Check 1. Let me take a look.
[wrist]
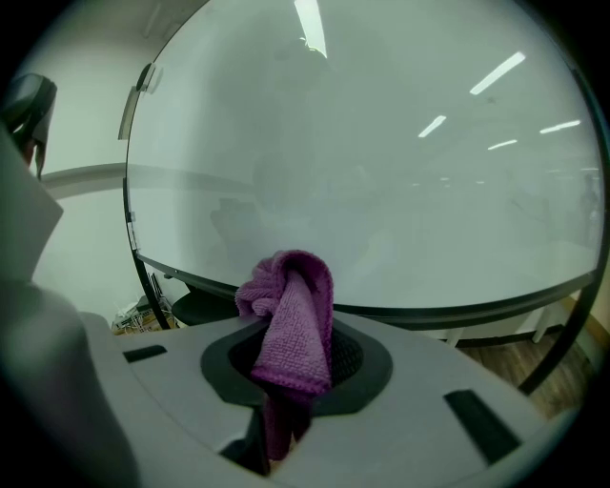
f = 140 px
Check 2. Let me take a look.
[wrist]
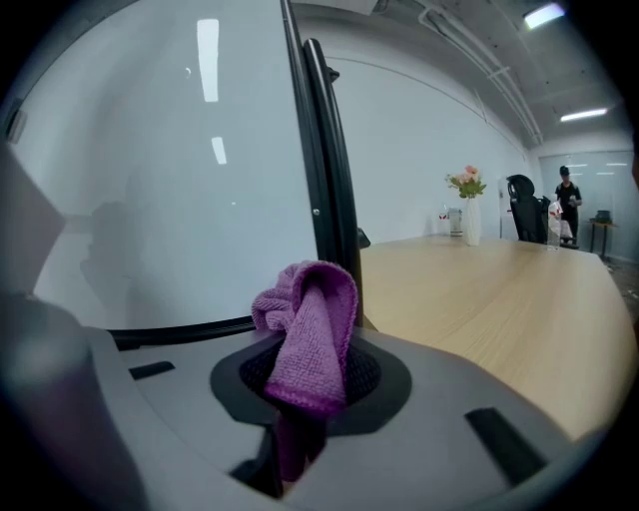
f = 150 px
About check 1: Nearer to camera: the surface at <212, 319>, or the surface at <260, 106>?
surface at <260, 106>
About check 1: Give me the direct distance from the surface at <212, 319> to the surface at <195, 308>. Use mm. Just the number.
162
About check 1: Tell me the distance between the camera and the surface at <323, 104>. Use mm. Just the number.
200
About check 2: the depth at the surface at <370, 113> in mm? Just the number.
828
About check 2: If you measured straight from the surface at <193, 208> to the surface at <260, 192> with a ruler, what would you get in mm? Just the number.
58
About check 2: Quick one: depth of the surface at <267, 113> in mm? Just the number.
108
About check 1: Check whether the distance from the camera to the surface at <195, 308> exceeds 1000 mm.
Nope.
